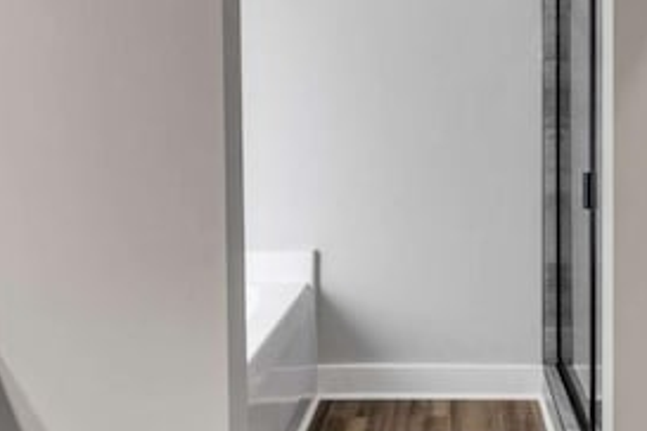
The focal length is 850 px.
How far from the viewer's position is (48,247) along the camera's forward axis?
6.11ft

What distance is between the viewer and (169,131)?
178 cm

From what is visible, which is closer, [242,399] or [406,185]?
[242,399]

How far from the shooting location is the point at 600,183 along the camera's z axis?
7.78ft

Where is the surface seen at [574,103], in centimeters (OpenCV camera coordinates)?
(96, -43, 314)

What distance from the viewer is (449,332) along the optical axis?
378cm

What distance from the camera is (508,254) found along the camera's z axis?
3691 millimetres

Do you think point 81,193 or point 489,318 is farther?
point 489,318

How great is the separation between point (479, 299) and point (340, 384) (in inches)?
28.1

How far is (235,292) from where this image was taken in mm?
1882

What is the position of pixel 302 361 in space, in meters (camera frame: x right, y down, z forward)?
(-0.07, 0.56, 3.49)

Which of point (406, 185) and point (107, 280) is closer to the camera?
point (107, 280)

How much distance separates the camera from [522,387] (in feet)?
12.3

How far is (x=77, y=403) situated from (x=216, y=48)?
0.79m

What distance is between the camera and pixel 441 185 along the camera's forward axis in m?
3.69

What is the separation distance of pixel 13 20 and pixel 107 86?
0.24 m

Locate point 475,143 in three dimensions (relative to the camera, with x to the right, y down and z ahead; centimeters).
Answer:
(66, -31, 364)

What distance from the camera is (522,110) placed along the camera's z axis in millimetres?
3585

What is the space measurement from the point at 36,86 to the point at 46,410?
0.67m

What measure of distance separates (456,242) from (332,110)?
2.59 feet

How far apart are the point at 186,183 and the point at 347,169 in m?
1.98
